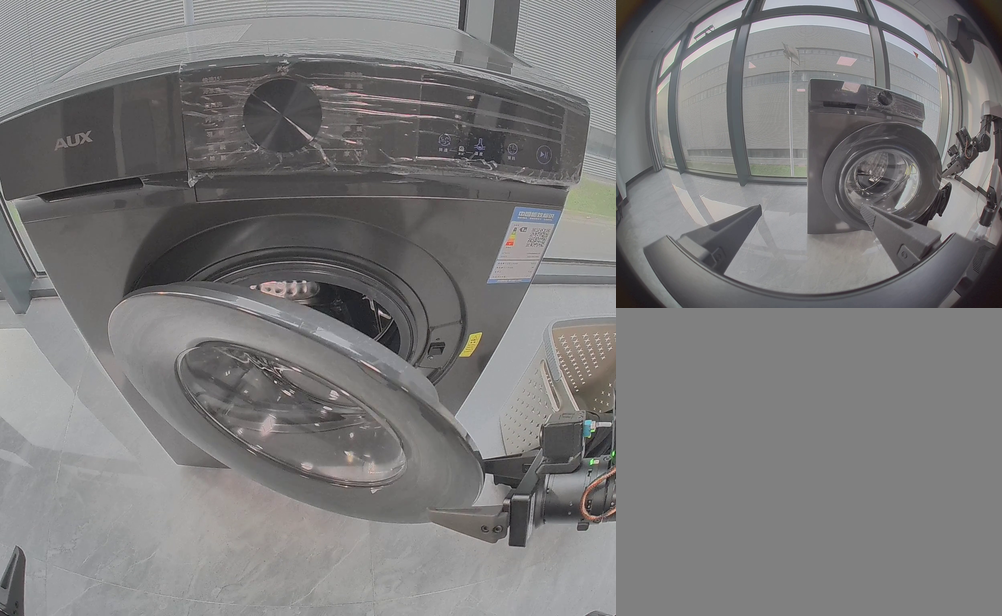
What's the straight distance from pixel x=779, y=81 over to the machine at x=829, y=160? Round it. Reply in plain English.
Measured in 3D, the distance from pixel x=779, y=81 to the machine at x=829, y=160 is 37 in.
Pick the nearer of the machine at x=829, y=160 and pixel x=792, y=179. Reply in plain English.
Weighing the machine at x=829, y=160 against pixel x=792, y=179 for camera distance, the nearer is the machine at x=829, y=160.
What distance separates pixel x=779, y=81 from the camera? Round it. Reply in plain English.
Along the camera's viewing axis, pixel x=779, y=81 is 34 in out.
